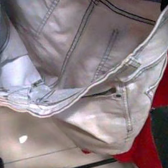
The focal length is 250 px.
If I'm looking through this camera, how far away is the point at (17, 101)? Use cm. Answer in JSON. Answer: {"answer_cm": 38.6}
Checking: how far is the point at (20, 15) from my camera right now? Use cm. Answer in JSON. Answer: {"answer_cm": 43.8}
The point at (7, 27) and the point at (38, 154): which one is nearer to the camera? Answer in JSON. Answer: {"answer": "point at (7, 27)"}
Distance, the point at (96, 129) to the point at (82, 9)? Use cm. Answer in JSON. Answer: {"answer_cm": 21.1}
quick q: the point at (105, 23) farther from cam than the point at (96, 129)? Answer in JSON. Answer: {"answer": false}
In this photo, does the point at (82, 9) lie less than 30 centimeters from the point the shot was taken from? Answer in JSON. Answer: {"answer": false}
